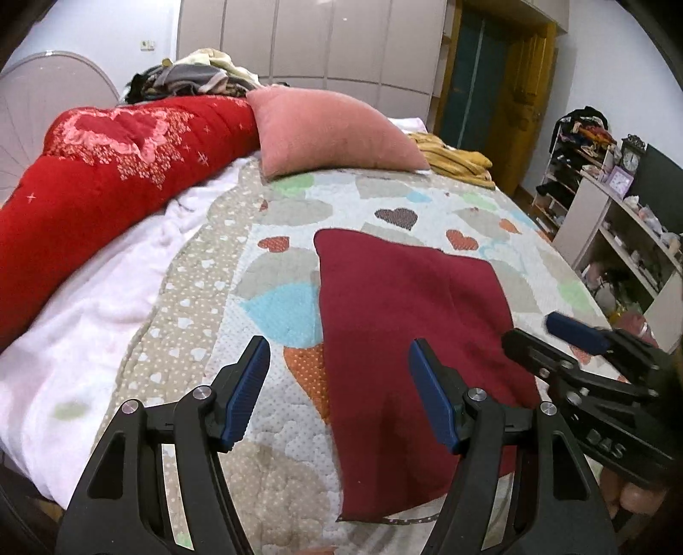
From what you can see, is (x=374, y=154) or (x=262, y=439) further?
(x=374, y=154)

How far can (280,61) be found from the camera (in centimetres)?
146.1

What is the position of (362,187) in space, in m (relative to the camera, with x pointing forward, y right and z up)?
(0.505, 0.048, 0.184)

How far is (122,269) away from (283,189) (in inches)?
12.43

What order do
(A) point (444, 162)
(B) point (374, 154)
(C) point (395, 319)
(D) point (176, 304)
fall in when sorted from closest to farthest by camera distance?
(C) point (395, 319), (D) point (176, 304), (B) point (374, 154), (A) point (444, 162)

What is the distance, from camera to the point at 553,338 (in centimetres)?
26.1

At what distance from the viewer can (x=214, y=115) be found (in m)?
0.49

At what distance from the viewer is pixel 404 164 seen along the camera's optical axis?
592 millimetres

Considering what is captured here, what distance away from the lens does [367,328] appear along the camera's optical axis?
0.640ft

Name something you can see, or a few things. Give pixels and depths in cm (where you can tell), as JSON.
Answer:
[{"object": "dark red garment", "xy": [401, 324], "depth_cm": 20.1}, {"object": "pink pillow", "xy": [334, 132], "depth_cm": 48.8}, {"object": "red quilted duvet", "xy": [110, 178]}, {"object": "heart-patterned quilt", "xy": [272, 307], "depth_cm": 27.2}]

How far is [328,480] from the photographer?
150 mm

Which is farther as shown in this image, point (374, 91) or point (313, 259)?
point (374, 91)

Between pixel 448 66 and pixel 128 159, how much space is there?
2986 mm

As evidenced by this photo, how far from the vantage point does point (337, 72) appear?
1557 mm

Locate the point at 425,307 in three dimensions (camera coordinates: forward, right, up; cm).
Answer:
(22.0, 7.6, -2.5)

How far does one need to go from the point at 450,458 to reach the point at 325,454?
0.09 metres

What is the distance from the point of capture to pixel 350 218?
0.42 meters

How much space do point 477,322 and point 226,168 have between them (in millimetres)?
617
